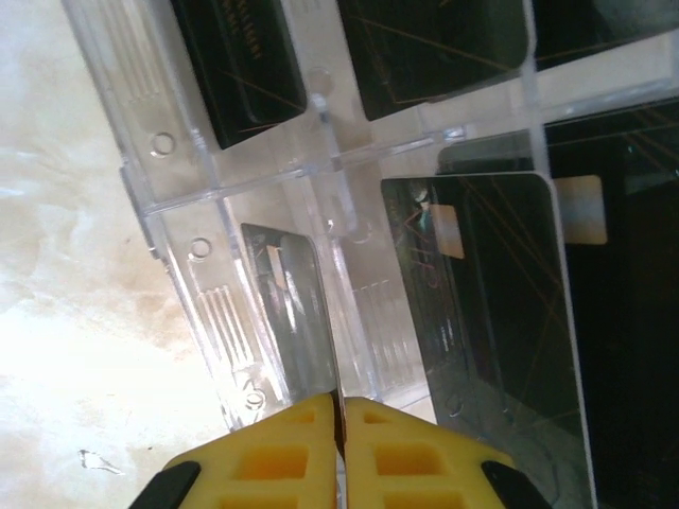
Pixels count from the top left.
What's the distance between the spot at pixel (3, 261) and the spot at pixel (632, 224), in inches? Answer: 7
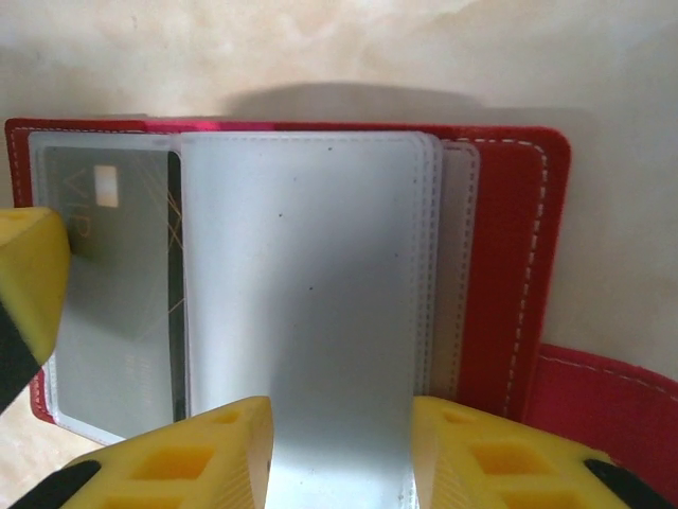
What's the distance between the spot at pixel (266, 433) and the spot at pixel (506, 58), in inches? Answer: 3
